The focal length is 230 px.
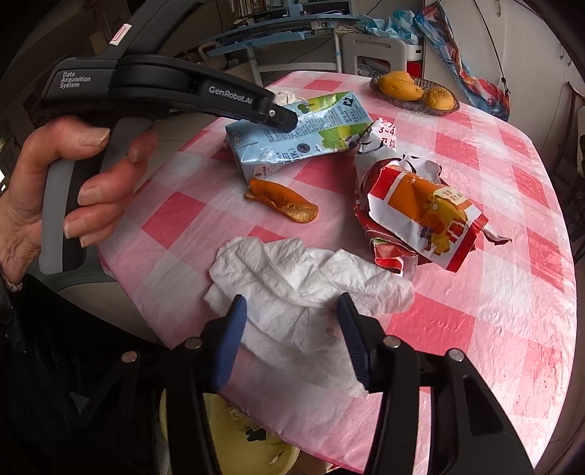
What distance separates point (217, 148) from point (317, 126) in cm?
12.9

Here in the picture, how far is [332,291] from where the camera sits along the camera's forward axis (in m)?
0.118

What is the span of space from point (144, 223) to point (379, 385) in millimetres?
226

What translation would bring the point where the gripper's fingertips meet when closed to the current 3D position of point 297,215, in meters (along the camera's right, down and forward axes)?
(0.002, -0.058, 0.029)

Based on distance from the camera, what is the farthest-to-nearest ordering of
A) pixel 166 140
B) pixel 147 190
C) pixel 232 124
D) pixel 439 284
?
pixel 166 140 > pixel 147 190 > pixel 232 124 > pixel 439 284

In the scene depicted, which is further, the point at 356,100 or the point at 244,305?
the point at 356,100

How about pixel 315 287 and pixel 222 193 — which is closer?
pixel 315 287

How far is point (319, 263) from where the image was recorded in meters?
0.131

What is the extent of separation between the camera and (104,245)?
0.601 ft

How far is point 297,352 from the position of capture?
0.108 metres

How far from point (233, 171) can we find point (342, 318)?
169 mm

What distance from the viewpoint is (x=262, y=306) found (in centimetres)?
12.1

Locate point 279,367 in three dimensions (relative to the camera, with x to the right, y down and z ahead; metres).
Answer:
(-0.007, 0.065, 0.107)

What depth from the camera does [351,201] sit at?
164 millimetres

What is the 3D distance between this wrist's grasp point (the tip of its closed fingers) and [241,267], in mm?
41

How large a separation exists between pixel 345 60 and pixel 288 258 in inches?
48.42

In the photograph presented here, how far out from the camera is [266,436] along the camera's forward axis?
1.140 feet

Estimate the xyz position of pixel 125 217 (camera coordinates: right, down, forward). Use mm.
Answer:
(-185, -31, 199)

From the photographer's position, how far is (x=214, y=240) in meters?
0.162

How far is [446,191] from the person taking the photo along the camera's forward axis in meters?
0.113

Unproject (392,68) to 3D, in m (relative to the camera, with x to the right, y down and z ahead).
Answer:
(0.459, -0.809, 0.716)

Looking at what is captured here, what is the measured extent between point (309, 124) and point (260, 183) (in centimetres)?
6.6

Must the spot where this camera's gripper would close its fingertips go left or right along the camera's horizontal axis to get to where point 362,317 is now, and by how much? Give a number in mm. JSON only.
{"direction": "right", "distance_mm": 30}

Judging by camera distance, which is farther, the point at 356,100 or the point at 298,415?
the point at 356,100

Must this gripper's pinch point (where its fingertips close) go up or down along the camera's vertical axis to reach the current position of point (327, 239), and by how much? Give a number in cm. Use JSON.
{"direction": "up", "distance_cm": 4.0}

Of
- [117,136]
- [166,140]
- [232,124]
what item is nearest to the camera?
[117,136]

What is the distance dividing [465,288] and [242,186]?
0.192 meters
